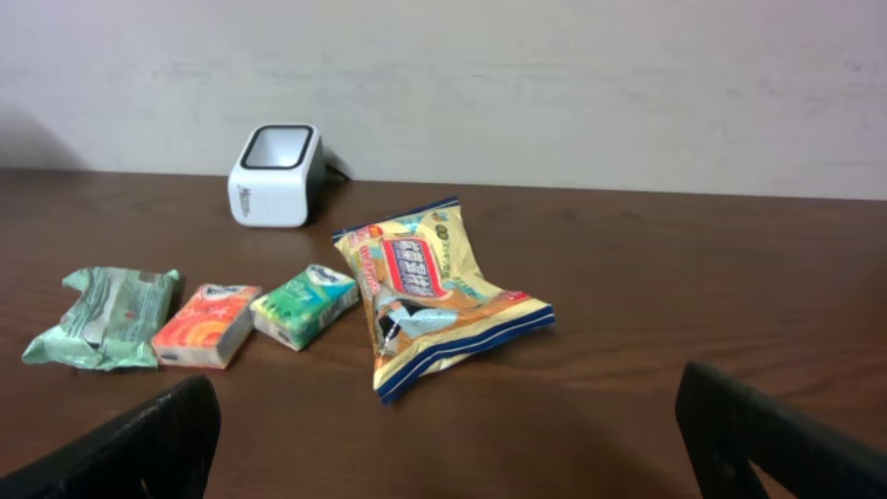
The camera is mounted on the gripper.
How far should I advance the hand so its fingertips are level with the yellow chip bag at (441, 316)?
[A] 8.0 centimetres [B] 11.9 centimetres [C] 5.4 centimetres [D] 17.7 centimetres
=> [D]
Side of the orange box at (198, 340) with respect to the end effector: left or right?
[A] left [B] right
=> [A]
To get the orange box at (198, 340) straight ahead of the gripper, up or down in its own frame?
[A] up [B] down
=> [B]
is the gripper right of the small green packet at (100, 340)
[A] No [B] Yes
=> [B]
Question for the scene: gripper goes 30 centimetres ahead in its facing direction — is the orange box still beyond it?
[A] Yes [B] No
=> [B]
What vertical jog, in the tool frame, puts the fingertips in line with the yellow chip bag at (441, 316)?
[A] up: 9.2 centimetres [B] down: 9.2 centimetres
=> [B]
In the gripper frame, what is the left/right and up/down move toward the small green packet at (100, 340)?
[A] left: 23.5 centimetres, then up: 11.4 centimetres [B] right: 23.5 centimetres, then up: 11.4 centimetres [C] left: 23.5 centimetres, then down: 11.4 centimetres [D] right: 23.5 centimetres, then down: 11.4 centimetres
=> [C]
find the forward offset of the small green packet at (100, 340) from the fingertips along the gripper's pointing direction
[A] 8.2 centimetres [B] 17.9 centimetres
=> [B]
